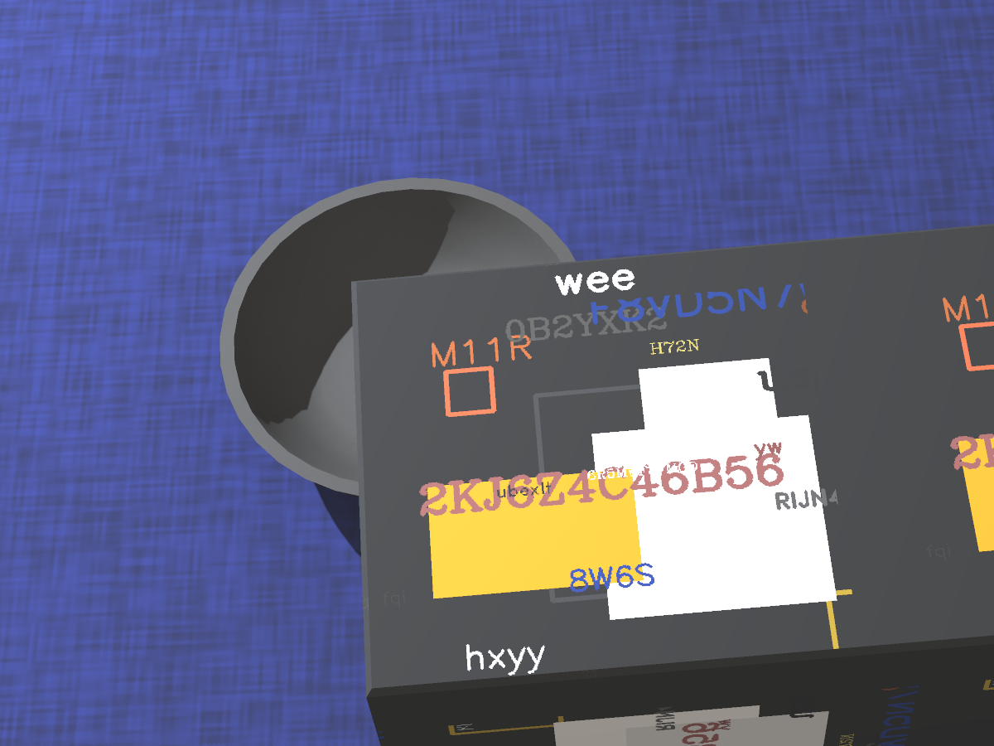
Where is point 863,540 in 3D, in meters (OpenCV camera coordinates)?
(0.046, 0.021, 0.281)

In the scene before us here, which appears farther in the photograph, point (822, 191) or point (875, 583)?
point (822, 191)

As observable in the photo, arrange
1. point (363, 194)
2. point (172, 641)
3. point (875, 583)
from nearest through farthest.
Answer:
point (875, 583)
point (172, 641)
point (363, 194)

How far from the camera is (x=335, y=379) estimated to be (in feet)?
1.59

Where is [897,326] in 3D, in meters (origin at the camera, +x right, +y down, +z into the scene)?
(0.053, -0.006, 0.296)

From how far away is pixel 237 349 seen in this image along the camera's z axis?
0.47 meters

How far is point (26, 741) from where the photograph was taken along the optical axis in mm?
450

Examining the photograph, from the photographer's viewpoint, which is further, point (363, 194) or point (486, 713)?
point (363, 194)

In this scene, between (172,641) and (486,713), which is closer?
(486,713)

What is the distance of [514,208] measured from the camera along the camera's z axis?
0.48 m

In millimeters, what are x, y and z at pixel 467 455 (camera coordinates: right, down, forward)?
(-4, 11, 291)

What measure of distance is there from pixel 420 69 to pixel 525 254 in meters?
0.07

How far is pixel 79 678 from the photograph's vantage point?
1.496 ft

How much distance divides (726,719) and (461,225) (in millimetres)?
219

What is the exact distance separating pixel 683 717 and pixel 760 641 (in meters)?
0.02

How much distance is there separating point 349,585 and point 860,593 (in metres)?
0.20

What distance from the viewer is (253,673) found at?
0.45 m

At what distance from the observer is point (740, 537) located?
0.28 m

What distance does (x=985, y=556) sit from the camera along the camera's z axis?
10.97 inches

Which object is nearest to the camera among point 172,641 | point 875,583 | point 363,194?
point 875,583

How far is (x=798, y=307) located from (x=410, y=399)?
53mm

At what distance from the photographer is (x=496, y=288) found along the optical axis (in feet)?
0.99
